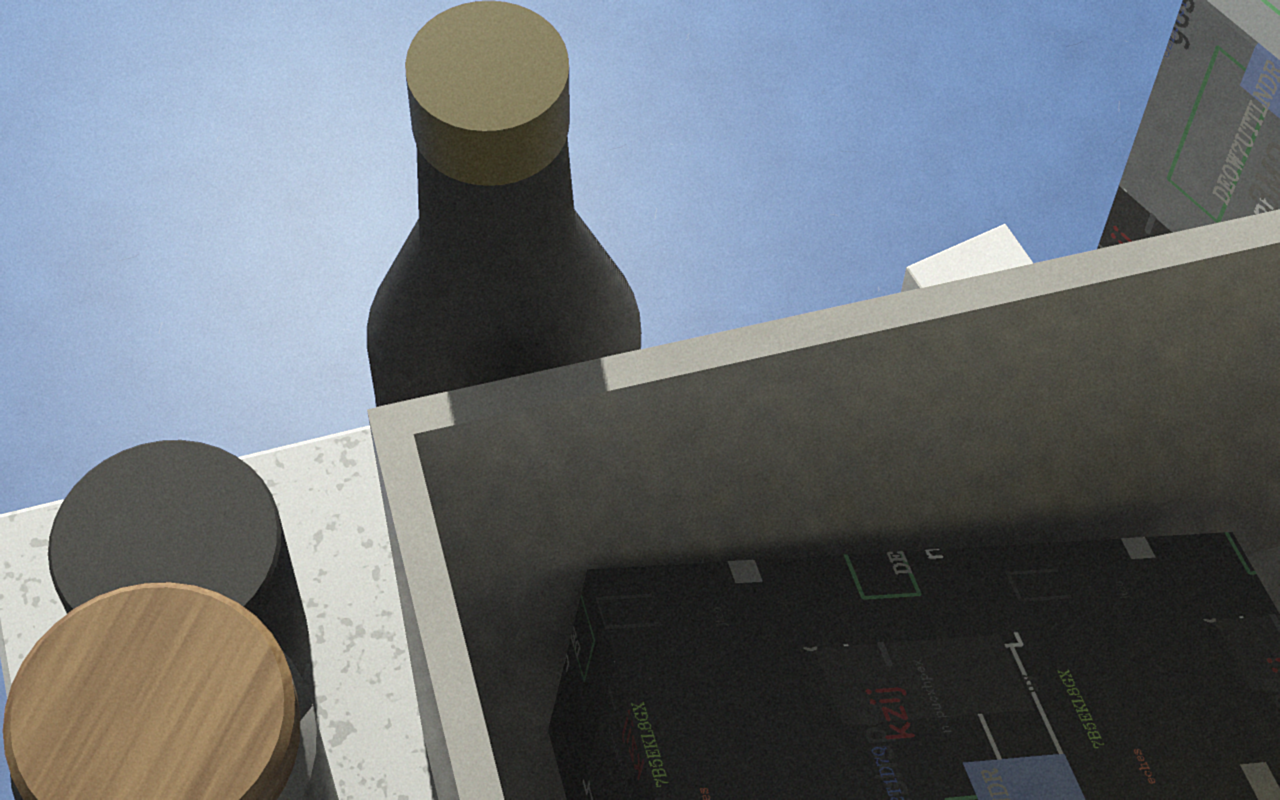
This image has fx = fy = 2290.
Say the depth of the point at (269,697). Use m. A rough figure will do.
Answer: roughly 0.47 m
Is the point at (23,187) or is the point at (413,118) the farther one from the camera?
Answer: the point at (23,187)
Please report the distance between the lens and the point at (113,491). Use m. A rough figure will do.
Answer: roughly 0.56 m
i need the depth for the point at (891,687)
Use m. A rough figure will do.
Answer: roughly 0.51 m
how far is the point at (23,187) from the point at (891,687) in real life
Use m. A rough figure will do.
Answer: roughly 1.29 m
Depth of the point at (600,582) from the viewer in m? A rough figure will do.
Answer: roughly 0.52 m
